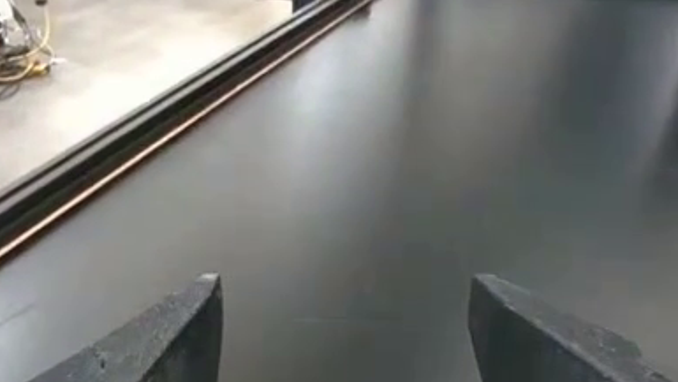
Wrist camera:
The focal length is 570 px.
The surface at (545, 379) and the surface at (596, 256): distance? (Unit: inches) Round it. 9
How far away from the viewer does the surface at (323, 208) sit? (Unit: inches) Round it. 12
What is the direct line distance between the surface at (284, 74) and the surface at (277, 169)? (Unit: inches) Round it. 6
